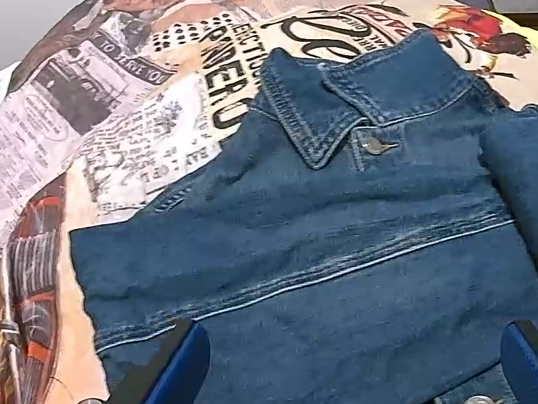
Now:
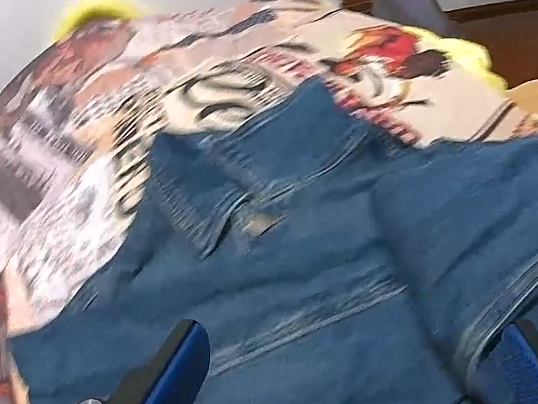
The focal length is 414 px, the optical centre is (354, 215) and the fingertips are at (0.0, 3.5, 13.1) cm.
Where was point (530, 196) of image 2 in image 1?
out of view
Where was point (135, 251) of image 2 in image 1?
[237, 158]
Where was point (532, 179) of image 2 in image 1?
out of view
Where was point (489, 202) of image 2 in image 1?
out of view
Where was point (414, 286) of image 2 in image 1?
[526, 220]
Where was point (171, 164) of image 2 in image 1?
[287, 80]
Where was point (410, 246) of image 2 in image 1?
[525, 184]
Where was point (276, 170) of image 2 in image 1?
[388, 103]
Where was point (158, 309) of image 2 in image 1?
[259, 216]
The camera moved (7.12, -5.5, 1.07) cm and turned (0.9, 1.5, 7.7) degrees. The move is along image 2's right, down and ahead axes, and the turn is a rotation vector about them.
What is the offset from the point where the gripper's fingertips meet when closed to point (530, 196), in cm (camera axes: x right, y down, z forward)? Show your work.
Same point in image 1: out of view, so can't triangulate
Estimated depth ≈ 27.2 cm
Right of the camera ≈ 12.4 cm
Down from the camera ≈ -1.4 cm
Offset = (right, down, depth) - fingertips = (12.4, -1.4, 27.2) - (0.0, 3.5, 13.1) = (12.4, -4.9, 14.1) cm
Between the fingers? no
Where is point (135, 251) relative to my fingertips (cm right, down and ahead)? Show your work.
Same point in image 1: (237, 158)
Lens distortion: too large to triangulate
Estimated depth ≈ 29.3 cm
Right of the camera ≈ -17.3 cm
Down from the camera ≈ 2.8 cm
Offset = (right, down, depth) - fingertips = (-17.3, 2.8, 29.3) - (0.0, 3.5, 13.1) = (-17.3, -0.7, 16.2) cm
Between the fingers? no
